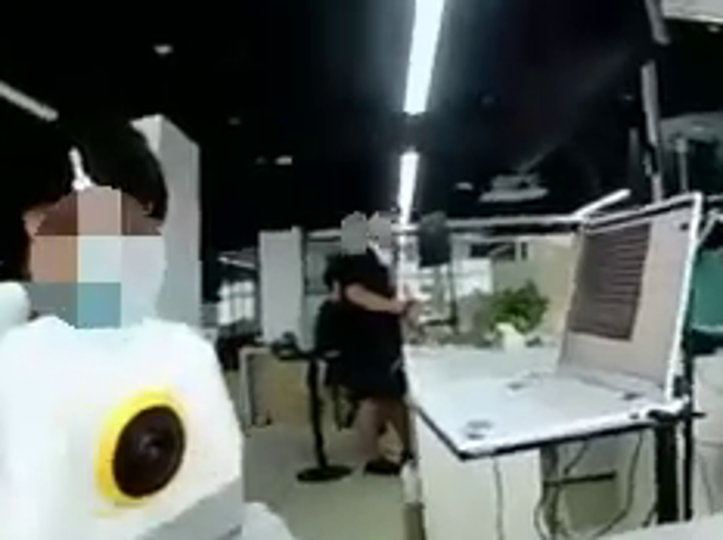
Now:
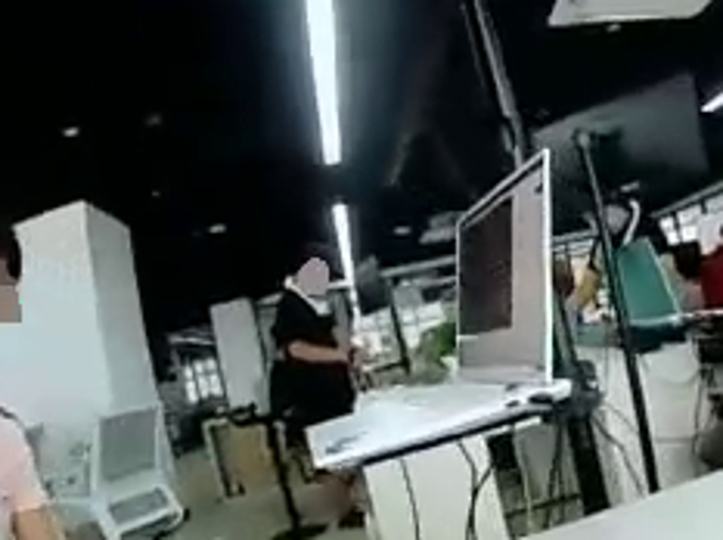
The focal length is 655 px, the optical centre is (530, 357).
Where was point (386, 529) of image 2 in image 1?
[433, 487]
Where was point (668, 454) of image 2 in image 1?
[712, 459]
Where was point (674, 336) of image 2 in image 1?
out of view
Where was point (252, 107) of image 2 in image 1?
[344, 46]
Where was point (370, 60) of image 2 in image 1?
[469, 20]
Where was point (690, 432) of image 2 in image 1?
out of view
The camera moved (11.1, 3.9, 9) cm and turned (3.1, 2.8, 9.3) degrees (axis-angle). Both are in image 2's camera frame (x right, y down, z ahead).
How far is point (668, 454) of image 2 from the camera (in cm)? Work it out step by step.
In image 1: (712, 459)
Lens distortion: small
Corrected for the turn = (712, 459) rotated by (-3.1, -2.8, -9.3) degrees = (696, 466)
Shift in x = 696 - 668 = 28 px
Pixels from centre = 696 - 530 = 166 px
Depth = (focal length · move right - pixels from centre · move ahead) / shift = (655 · 11.1 - 166 · 9) / 28 = (7270.5 - 1494) / 28 = 5776.5 / 28 = 206.3 cm
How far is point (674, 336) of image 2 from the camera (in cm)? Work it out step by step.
In image 1: out of view, so can't triangulate
Depth ≈ 213.7 cm
